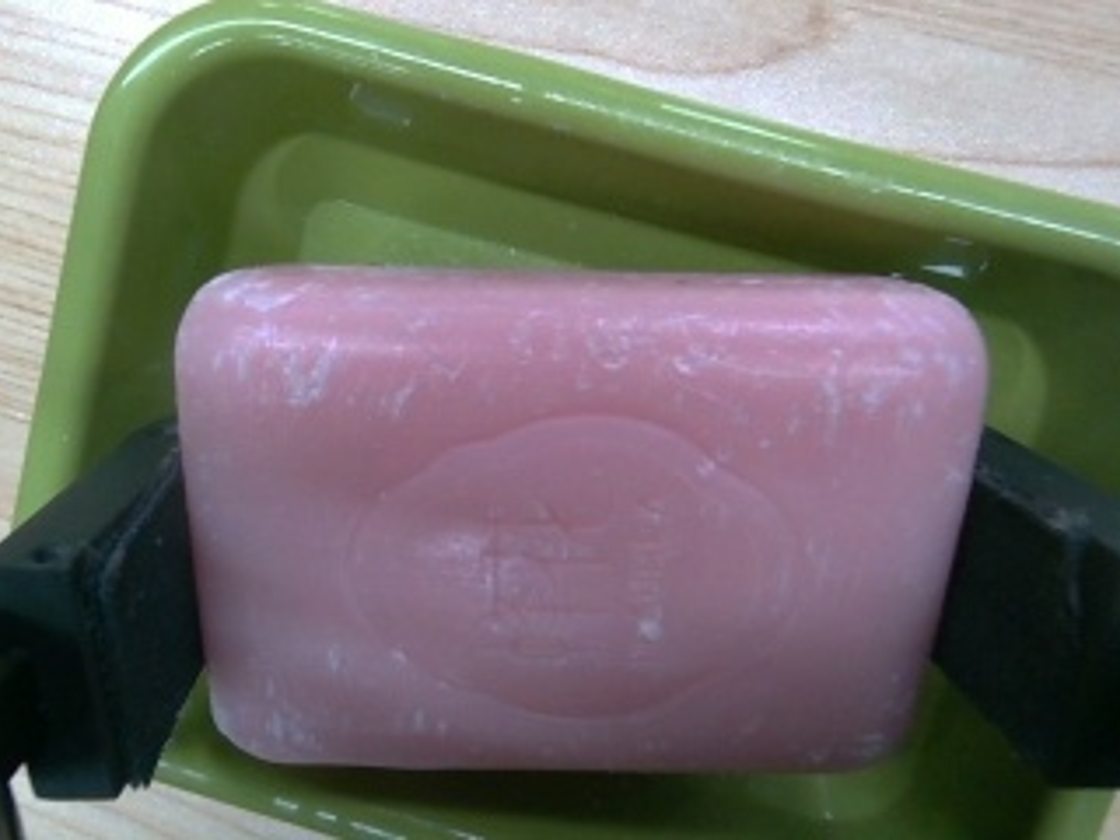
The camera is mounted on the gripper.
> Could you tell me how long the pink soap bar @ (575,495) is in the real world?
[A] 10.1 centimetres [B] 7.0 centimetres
B
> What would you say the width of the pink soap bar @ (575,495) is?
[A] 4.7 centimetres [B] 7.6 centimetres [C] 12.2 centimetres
A
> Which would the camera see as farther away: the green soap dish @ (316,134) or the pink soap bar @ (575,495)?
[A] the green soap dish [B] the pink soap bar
A
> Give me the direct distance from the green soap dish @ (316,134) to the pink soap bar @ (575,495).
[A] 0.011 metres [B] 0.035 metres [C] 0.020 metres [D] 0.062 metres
D
